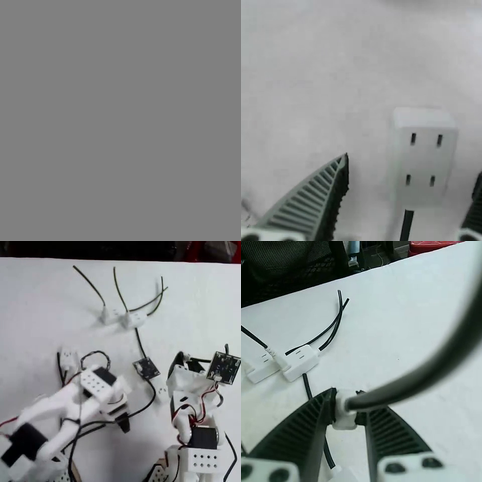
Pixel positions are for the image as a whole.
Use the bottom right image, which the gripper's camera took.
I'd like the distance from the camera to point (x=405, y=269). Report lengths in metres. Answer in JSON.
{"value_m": 0.372}
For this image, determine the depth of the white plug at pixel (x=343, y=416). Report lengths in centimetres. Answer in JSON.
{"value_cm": 12.1}
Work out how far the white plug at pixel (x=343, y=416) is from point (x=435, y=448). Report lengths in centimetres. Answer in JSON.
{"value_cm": 12.5}
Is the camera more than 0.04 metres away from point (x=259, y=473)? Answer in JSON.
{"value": true}
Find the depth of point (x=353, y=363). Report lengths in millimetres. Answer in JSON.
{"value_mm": 285}
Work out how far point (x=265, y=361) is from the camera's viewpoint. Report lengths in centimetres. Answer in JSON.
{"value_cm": 30.2}
